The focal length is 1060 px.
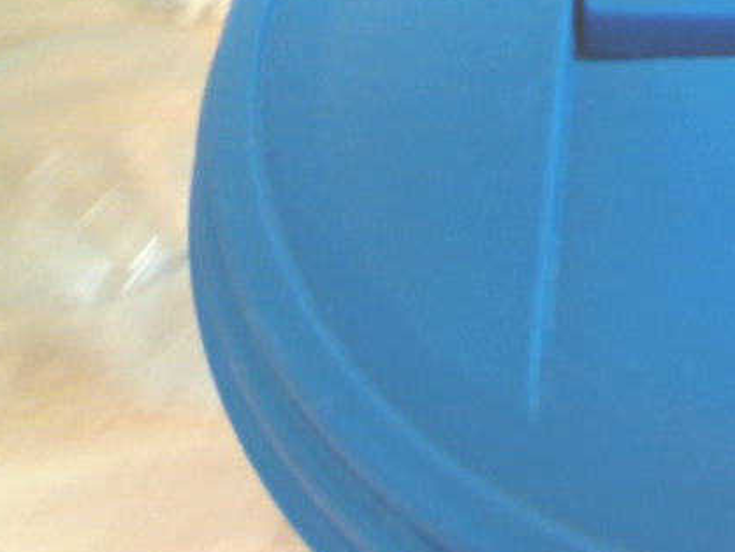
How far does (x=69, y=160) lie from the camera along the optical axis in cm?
44.4

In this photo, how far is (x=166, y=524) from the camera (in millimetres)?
383

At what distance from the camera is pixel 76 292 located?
1.379 feet

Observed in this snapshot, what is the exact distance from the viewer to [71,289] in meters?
0.421

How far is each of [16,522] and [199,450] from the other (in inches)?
2.61

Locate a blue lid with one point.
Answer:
(637, 292)

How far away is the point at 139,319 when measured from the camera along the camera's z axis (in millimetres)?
415

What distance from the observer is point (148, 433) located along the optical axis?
396 millimetres

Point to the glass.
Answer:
(76, 203)

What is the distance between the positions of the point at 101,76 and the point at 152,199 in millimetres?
63

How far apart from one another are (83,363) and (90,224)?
5.8 cm

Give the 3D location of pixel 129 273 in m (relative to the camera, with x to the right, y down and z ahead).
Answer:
(-0.092, -0.001, 0.423)

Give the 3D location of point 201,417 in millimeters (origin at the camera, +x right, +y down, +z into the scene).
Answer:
(-61, 53, 399)

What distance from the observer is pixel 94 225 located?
1.416 ft

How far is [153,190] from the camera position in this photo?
1.435 feet

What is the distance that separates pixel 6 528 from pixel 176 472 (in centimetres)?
6.0
